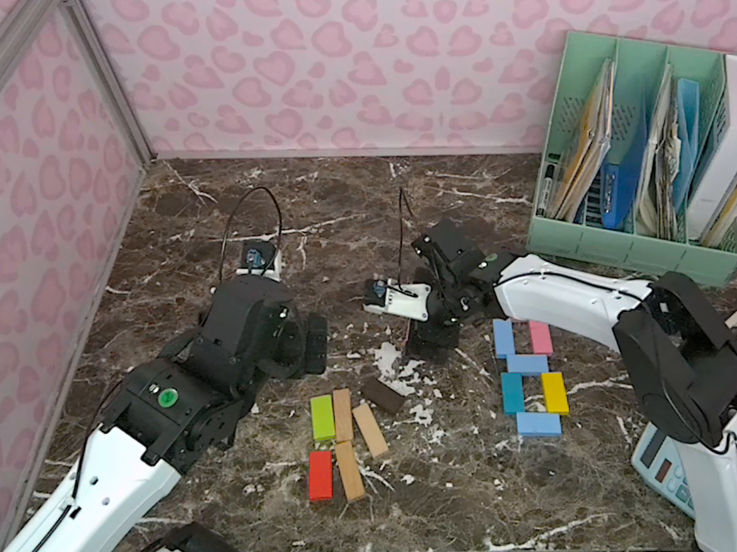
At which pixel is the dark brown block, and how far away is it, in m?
(374, 390), 0.915 m
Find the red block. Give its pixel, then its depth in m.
(321, 464), 0.853 m
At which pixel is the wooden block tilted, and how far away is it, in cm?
(372, 433), 87.1 cm
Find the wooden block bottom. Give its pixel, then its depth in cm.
(348, 463), 85.0 cm
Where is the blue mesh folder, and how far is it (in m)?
(619, 170), 1.199 m
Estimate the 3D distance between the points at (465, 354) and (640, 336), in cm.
46.0
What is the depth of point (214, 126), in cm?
123.1
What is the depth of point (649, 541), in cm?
79.3
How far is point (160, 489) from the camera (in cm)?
47.4
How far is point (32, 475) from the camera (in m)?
0.90
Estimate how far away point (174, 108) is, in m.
1.19
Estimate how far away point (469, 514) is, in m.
0.81
